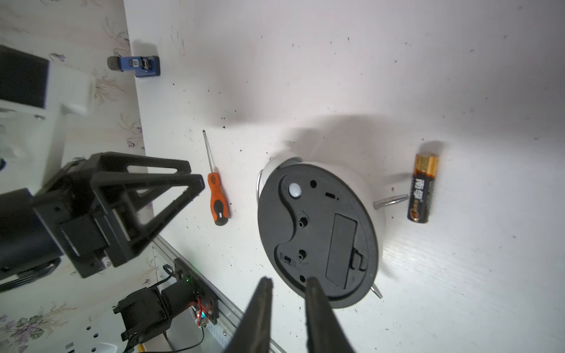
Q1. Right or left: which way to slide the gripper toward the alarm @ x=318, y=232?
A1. right

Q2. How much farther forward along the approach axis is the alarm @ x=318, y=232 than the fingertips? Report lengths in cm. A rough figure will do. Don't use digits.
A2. six centimetres

